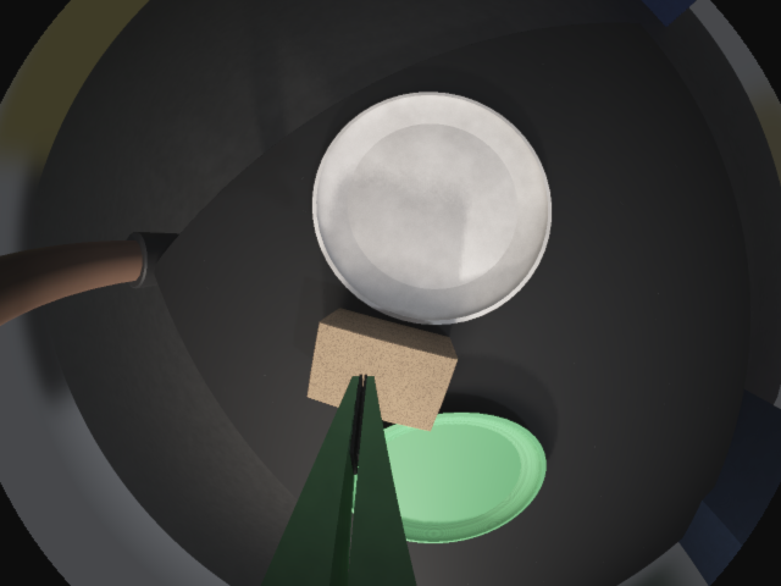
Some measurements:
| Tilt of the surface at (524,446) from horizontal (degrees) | 37 |
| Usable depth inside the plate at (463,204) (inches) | 0.6 |
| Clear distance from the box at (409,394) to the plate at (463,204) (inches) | 0.4 |
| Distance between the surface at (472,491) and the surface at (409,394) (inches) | 8.8 |
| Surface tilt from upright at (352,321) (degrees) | 0 |
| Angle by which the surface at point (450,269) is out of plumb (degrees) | 90 |
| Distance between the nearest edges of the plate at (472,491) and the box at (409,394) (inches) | 0.2 |
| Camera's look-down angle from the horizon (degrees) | 81 |
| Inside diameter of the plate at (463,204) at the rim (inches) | 9.0 |
